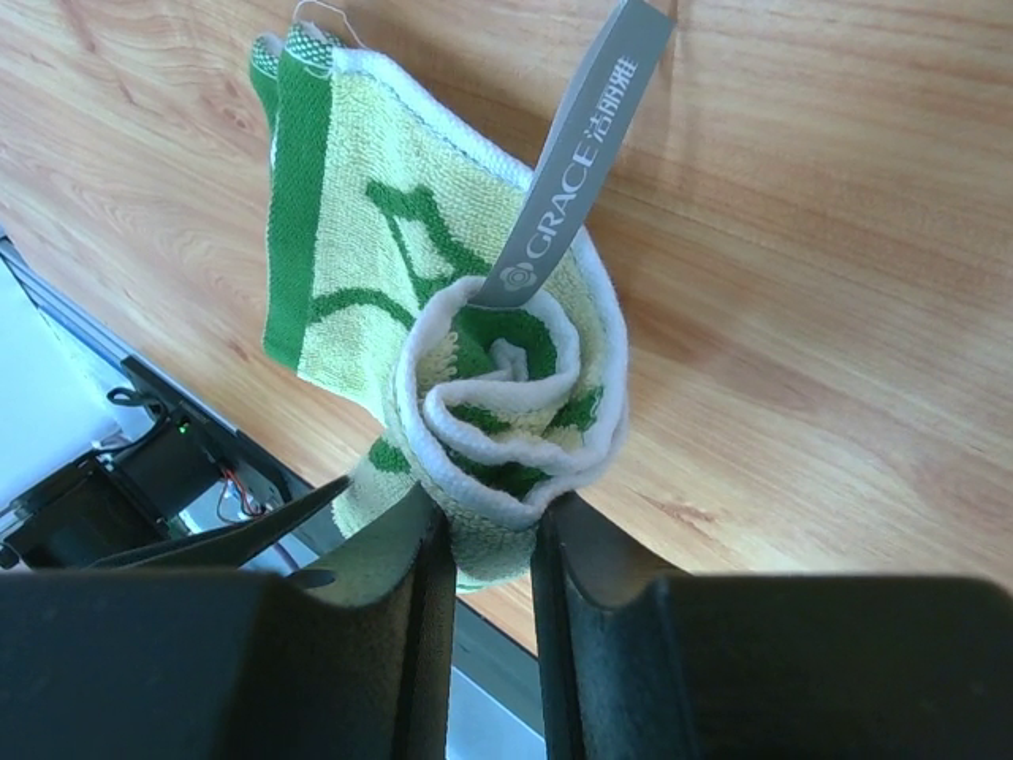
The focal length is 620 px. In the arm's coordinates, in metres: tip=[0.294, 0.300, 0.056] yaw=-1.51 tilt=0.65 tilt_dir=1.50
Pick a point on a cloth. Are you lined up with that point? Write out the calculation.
Cloth: pixel (500, 404)
Spot straight below the gripper: (584, 366)
Offset right in the picture ≈ 0.007 m (measured parallel to the ground, though from here the point appears left of the landing spot)
Offset up in the picture ≈ 0.032 m (measured parallel to the ground, though from here the point appears below the landing spot)
Picture right, in the arm's axes = (cos(yaw), sin(yaw)) = (cos(-1.51), sin(-1.51)) = (0.061, -0.998)
Picture up, in the arm's axes = (-sin(yaw), cos(yaw)) = (0.998, 0.061)
Move = offset right × picture right + offset up × picture up = 0.007 × (0.061, -0.998) + 0.032 × (0.998, 0.061) = (0.032, -0.005) m
Target = tip + move = (0.294, 0.300) + (0.032, -0.005) = (0.326, 0.295) m
Length of the move = √(0.032² + (-0.005)²) = 0.032 m
Lined up (within 0.02 m)? 0.032 ≥ 0.02, so no
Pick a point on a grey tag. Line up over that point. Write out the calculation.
Grey tag: pixel (607, 87)
Spot straight below the gripper: (584, 366)
Offset right in the picture ≈ 0.004 m
Offset up in the picture ≈ 0.080 m
Picture right, in the arm's axes = (cos(yaw), sin(yaw)) = (cos(-1.51), sin(-1.51)) = (0.061, -0.998)
Picture up, in the arm's axes = (-sin(yaw), cos(yaw)) = (0.998, 0.061)
Move = offset right × picture right + offset up × picture up = 0.004 × (0.061, -0.998) + 0.080 × (0.998, 0.061) = (0.080, 0.001) m
Target = tip + move = (0.294, 0.300) + (0.080, 0.001) = (0.374, 0.301) m
Length of the move = √(0.080² + 0.001²) = 0.080 m
Lined up before the move (within 0.02 m)? 0.080 ≥ 0.02, so no
